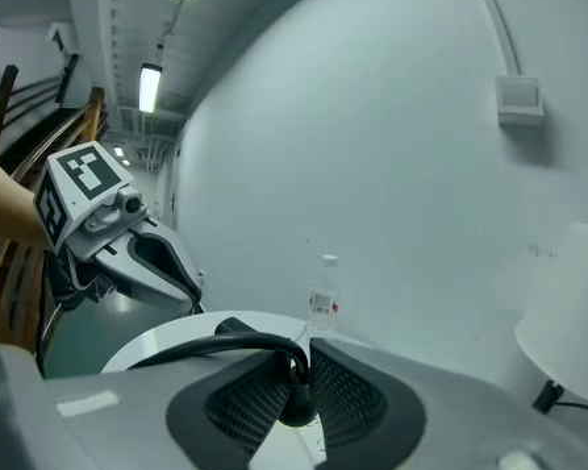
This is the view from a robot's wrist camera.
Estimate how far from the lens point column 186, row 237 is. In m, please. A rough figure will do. approx. 2.17 m
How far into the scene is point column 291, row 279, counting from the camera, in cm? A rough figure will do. approx. 69 cm
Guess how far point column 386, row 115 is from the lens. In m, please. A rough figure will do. approx. 0.42 m
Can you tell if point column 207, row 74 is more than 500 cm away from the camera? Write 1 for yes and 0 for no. 0
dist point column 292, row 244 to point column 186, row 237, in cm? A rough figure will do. approx. 194 cm
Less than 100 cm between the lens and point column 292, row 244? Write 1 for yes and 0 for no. 1
